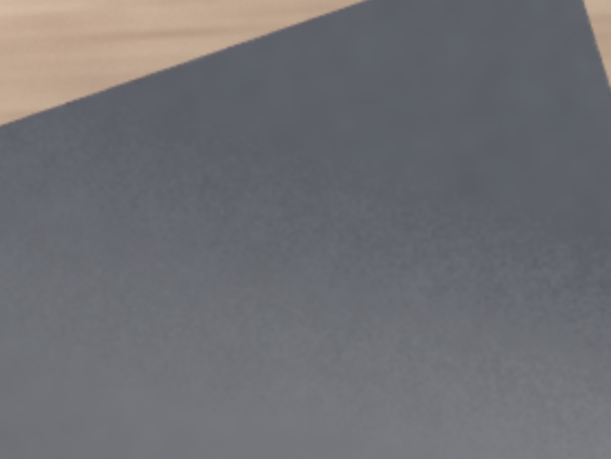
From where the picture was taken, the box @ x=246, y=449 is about 4.8 inches away.
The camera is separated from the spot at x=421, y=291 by 4.9 inches.
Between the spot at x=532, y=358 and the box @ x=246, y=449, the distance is 1.8 inches.
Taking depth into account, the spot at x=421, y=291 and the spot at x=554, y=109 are 1.3 inches apart.
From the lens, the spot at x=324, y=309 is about 4.9 inches away.
